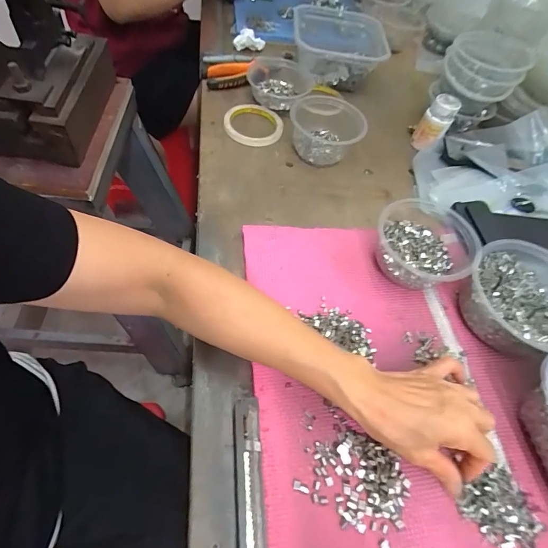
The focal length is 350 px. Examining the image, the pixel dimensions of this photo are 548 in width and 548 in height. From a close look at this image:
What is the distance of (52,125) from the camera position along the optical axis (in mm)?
457

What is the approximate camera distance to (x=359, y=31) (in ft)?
2.267

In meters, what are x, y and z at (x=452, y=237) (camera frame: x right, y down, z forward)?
(0.247, -0.051, 0.504)

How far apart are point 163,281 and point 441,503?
317 millimetres

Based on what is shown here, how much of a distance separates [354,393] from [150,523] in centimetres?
29.5

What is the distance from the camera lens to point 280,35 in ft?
2.311

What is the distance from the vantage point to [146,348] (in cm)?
91.1

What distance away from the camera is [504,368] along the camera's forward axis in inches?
16.19

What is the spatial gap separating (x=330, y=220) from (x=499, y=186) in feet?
0.935

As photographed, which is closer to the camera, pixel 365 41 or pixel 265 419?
pixel 265 419

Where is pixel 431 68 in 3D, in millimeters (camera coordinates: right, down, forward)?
(329, -434, 745)

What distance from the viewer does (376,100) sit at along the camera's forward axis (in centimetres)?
67.6

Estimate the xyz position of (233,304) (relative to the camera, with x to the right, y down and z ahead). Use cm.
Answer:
(-3.8, 2.8, 31.6)

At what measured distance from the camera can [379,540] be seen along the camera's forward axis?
30.7cm

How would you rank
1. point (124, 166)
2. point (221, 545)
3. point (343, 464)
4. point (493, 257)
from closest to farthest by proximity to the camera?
point (221, 545) → point (343, 464) → point (493, 257) → point (124, 166)

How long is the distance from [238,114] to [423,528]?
1.929 ft

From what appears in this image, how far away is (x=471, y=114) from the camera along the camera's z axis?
1.940 ft

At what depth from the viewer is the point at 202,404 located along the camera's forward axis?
0.350 m

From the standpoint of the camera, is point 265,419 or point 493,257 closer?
point 265,419

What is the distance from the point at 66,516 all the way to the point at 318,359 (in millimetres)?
352

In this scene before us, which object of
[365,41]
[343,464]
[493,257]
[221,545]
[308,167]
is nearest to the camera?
[221,545]

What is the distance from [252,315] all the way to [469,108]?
1.711 feet

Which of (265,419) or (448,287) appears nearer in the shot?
(265,419)
